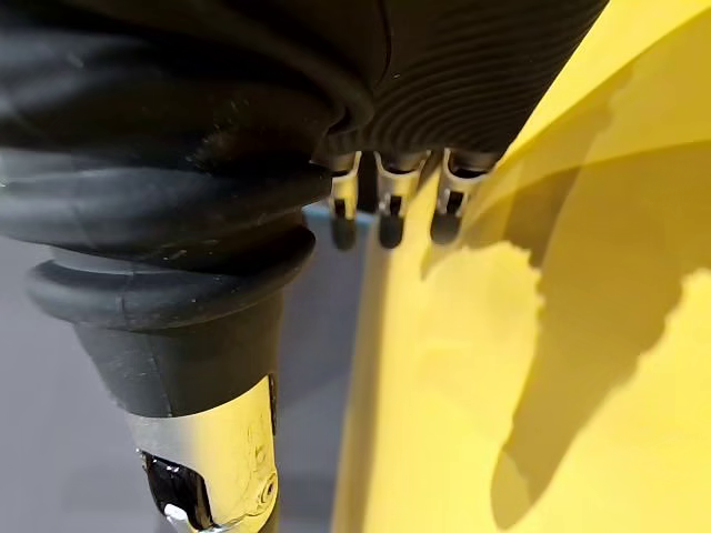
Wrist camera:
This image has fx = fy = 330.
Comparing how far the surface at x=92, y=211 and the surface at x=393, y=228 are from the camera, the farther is the surface at x=393, y=228.
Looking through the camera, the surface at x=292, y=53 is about 0.047 metres away.
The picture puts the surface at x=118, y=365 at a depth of 0.067 metres.
